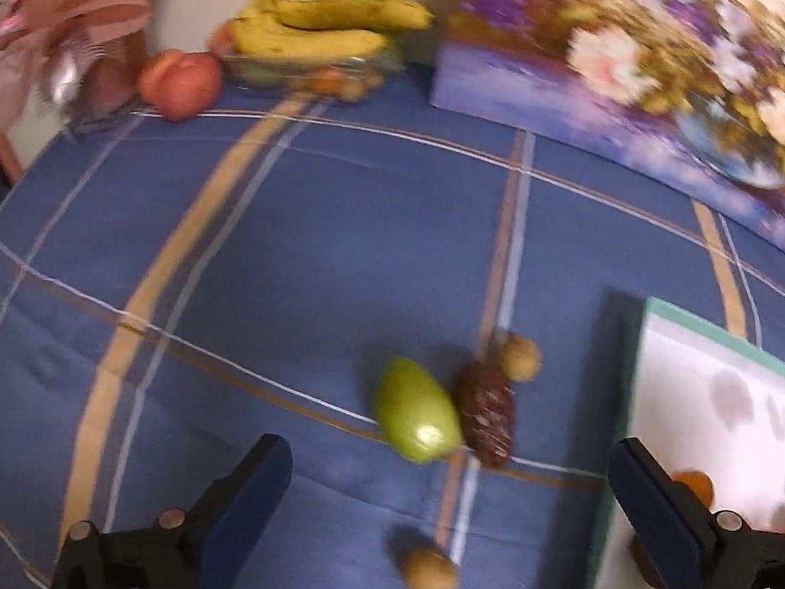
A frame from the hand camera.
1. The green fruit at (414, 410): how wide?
around 3.5 cm
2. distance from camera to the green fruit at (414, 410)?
around 16.6 cm
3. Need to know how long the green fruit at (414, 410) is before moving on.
around 5.1 cm
